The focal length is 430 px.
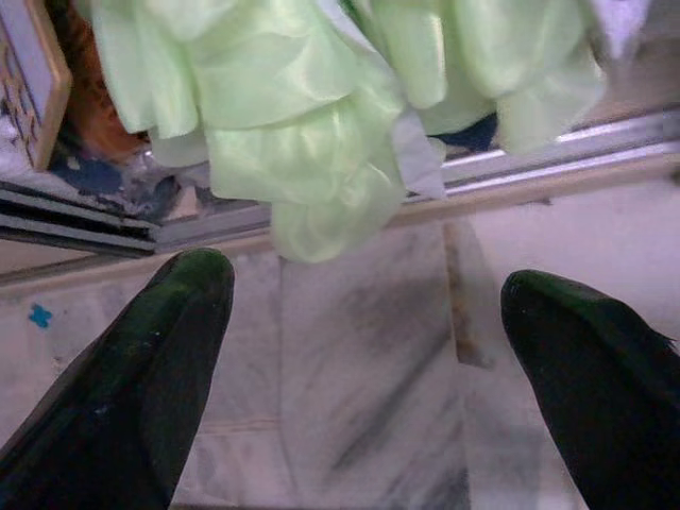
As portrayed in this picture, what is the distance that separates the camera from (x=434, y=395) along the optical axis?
652 millimetres

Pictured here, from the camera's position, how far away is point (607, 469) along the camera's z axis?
0.223 feet

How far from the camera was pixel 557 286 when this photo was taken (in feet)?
0.275

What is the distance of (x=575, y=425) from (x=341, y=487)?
2.239 feet

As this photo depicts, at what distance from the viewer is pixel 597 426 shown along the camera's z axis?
0.228 feet

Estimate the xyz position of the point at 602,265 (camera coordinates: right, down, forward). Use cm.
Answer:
(35.4, 1.0, 58.7)

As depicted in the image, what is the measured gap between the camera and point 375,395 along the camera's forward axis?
2.241ft

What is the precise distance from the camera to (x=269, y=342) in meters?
0.762

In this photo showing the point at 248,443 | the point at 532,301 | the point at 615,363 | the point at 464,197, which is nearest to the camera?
the point at 615,363

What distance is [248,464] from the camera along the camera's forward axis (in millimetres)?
724

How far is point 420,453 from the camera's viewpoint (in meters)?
0.641

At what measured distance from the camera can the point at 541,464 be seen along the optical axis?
58.1 cm

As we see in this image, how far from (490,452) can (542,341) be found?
0.607 metres

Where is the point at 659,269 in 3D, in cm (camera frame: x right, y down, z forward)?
(41.4, 1.5, 56.3)

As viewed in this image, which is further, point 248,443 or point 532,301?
point 248,443

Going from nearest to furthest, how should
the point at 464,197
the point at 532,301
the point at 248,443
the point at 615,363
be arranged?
1. the point at 615,363
2. the point at 532,301
3. the point at 464,197
4. the point at 248,443

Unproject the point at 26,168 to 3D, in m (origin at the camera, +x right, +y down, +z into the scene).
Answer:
(-0.360, -0.102, 0.490)

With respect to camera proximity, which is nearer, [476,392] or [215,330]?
[215,330]

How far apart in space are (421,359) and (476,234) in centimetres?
20.8

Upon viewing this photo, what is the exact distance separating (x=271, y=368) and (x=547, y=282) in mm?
713

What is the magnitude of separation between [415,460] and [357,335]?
204mm

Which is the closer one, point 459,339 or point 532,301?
point 532,301

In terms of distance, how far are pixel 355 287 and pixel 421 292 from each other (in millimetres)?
110
